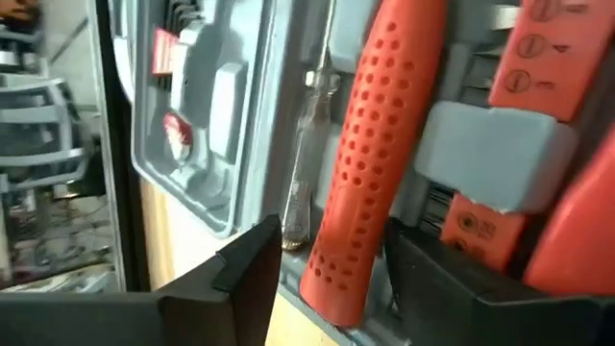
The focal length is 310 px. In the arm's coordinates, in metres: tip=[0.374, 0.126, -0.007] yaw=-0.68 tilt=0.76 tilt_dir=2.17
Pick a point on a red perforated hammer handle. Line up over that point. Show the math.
Red perforated hammer handle: pixel (398, 67)
Going straight down, the gripper lands at: (338, 230)
Offset right in the image ≈ 0.025 m
Offset up in the image ≈ 0.051 m
Image right, in the arm's axes = (cos(yaw), sin(yaw)) = (cos(-0.68), sin(-0.68)) = (0.778, -0.629)
Image up, in the arm's axes = (-sin(yaw), cos(yaw)) = (0.629, 0.778)
Move = offset right · image right + offset up · image up = 0.025 · (0.778, -0.629) + 0.051 · (0.629, 0.778) = (0.052, 0.024) m
New position = tip + move = (0.374, 0.126) + (0.052, 0.024) = (0.426, 0.150) m
Distance to move = √(0.052² + 0.024²) = 0.057 m
Lined up before the move (within 0.02 m)? 0.057 ≥ 0.02, so no
